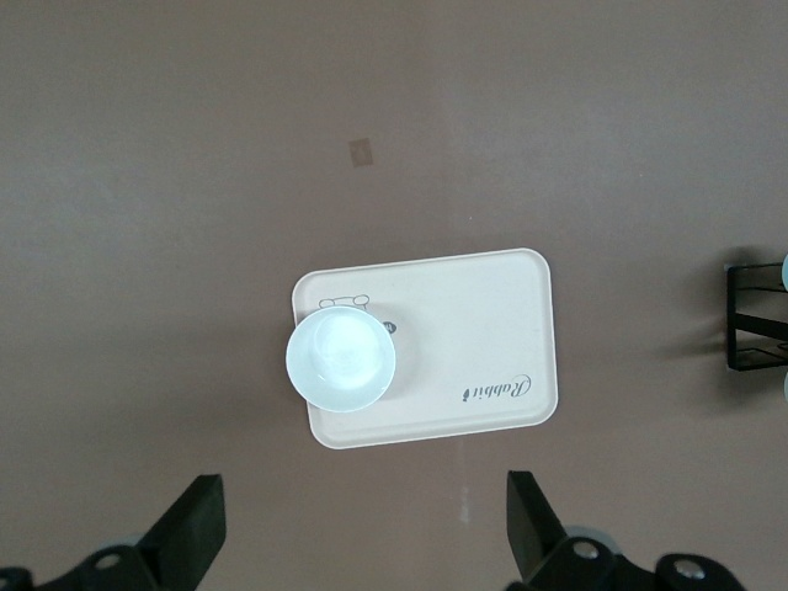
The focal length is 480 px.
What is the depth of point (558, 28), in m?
0.535
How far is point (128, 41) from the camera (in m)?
0.521
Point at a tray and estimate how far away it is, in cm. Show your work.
Pixel: (469, 317)
Edges: (417, 261), (437, 436)
Size in the image = √((437 − 417)² + (436 − 261)²) = 176 px
Actual size ≈ 22.0 cm
Depth = focal length × actual size / size in the image = 480 × 22.0 / 176 = 60.0 cm
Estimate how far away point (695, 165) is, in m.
0.563
